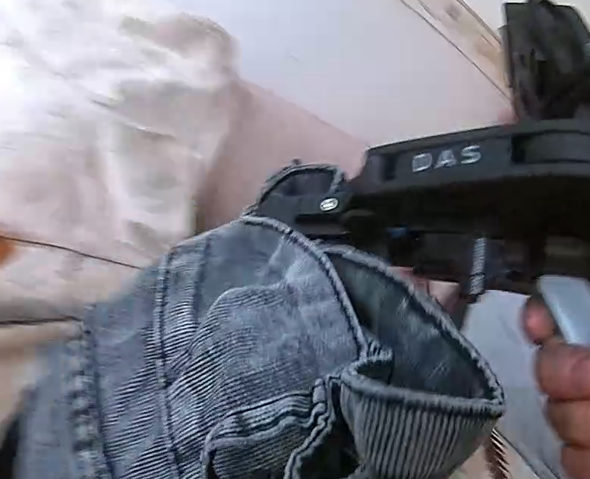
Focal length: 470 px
Tell me if the spot at (524, 457) is beyond 300 millimeters from the camera.
=> Yes
What's the range from the camera to the spot at (19, 130), in mm? A rough figure will do. Reply in plain English.
=> It's about 347 millimeters away.
am i right that the spot at (25, 262) is further from camera than the spot at (184, 307)
=> Yes
Tell me how far it is between the spot at (313, 63) and the spot at (25, 262). (in mm) A rough figure will do. Reply in plain English.
=> Straight line: 625 millimeters.
What's farther from the viewpoint: the spot at (313, 63) or the spot at (277, 139)? Reply in plain English.
=> That would be the spot at (313, 63).
Find the distance between the spot at (217, 291) and the camera. (in mm) A rough figure will do. Reply in plain English.
=> It's about 141 millimeters away.
